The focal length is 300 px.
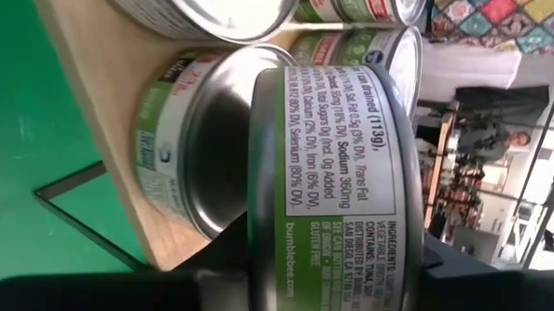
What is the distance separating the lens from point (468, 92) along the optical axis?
3.632m

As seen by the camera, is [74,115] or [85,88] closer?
[85,88]

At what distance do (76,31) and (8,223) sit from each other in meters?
0.200

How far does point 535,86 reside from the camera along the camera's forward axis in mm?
3330

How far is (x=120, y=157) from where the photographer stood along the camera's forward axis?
114mm

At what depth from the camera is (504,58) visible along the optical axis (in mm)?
3535

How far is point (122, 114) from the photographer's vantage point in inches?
4.38

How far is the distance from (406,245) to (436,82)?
4407mm

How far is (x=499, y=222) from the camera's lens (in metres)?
3.237

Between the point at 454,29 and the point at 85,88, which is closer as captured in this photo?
the point at 85,88

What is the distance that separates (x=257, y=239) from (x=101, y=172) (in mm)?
256

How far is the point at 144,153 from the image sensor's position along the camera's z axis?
0.114m

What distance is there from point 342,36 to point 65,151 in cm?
22.4

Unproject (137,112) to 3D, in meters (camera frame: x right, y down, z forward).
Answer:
(-0.052, -0.016, 0.115)

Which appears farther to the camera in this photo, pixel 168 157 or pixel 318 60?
pixel 318 60

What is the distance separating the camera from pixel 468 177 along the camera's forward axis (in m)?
3.461

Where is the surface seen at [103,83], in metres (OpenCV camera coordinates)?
(-0.058, -0.024, 0.104)
